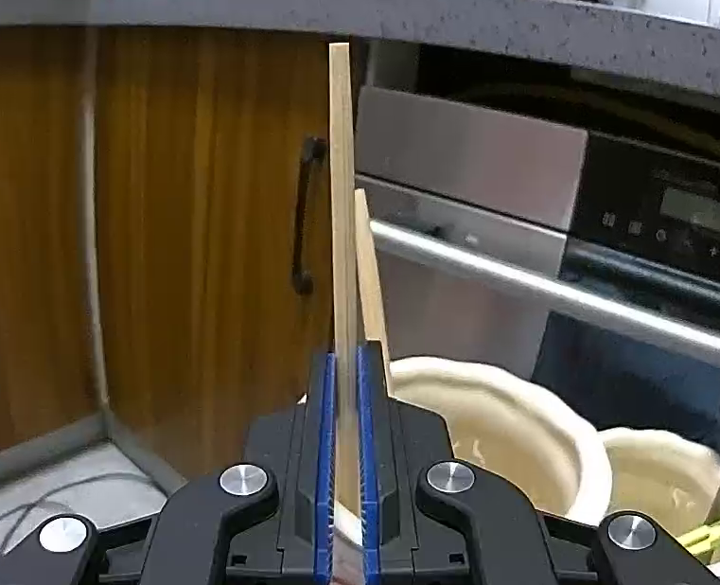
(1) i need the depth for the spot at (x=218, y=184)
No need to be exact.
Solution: about 24 inches
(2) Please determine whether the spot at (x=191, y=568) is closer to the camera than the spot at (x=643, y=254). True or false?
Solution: true
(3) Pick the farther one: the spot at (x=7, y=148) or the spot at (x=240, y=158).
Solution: the spot at (x=7, y=148)
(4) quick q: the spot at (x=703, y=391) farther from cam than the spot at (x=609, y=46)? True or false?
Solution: true
